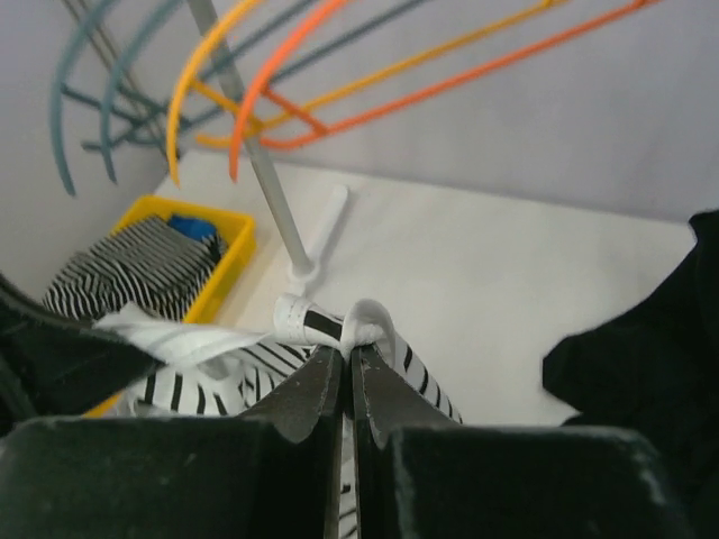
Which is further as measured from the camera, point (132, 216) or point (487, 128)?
point (132, 216)

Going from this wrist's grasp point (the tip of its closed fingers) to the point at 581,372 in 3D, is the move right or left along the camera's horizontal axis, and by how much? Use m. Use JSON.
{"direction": "right", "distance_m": 0.270}

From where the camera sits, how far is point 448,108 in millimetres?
662

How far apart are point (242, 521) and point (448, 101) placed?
69.5 cm

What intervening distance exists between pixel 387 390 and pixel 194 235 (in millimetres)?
714

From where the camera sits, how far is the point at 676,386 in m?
0.47

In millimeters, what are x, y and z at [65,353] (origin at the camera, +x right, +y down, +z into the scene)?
(-167, 45, 248)

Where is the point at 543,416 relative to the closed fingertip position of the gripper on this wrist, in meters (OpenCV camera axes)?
(0.227, 0.153, 0.382)

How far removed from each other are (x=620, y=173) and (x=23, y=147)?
0.94 metres

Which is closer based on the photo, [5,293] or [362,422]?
[362,422]

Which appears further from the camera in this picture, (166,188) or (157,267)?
(166,188)

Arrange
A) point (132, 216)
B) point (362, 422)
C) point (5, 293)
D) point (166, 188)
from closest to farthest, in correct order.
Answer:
1. point (362, 422)
2. point (5, 293)
3. point (132, 216)
4. point (166, 188)

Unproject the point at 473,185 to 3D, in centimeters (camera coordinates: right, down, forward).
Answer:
(19.8, -15.2, 76.4)

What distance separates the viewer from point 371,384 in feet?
0.30

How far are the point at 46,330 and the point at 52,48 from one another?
2.326 feet

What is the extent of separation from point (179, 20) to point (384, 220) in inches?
18.43

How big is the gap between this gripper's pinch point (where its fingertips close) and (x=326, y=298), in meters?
0.53

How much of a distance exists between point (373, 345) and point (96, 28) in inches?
35.78

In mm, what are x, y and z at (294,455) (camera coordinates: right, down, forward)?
(-6, 18, 42)

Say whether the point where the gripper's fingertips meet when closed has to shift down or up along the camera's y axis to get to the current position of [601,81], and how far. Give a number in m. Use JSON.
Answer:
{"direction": "up", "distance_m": 0.264}

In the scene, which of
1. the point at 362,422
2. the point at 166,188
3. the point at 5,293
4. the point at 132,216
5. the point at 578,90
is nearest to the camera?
the point at 362,422

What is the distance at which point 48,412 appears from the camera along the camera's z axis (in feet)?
0.80

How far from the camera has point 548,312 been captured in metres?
0.61

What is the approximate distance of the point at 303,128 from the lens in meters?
0.80

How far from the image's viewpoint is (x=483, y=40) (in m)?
0.57

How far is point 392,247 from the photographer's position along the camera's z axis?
2.354 ft

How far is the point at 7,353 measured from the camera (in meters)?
0.23
